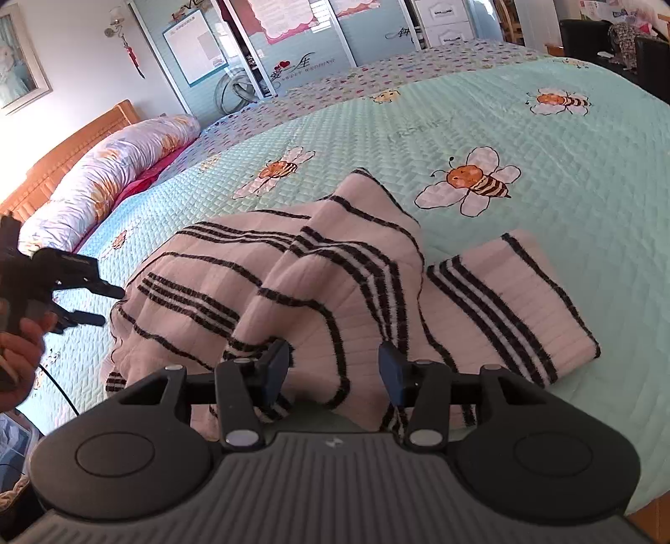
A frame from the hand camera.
Q: Quick one: the mint bee-print quilt seen at <523, 138> or the wooden headboard seen at <84, 138>, which is farther out from the camera?
A: wooden headboard
Q: Quick one: the spot at <546, 113> or the long flowered bolster seen at <112, 176>, which is farther out from the camera?
A: long flowered bolster seen at <112, 176>
Q: Quick one: the spot at <333, 90> or the spot at <389, 141>, which is farther out from the camera?
A: spot at <333, 90>
Q: Quick one: the spot at <134, 157> or the spot at <152, 39>, which is farther out from the camera?
A: spot at <152, 39>
Q: Quick one: the spot at <232, 368> or the spot at <467, 204>, which is farther out from the camera?
A: spot at <467, 204>
Q: Quick check: how far is the long flowered bolster seen at <112, 176> from the spot at <467, 204> (centimeters)? Round it.
A: 123
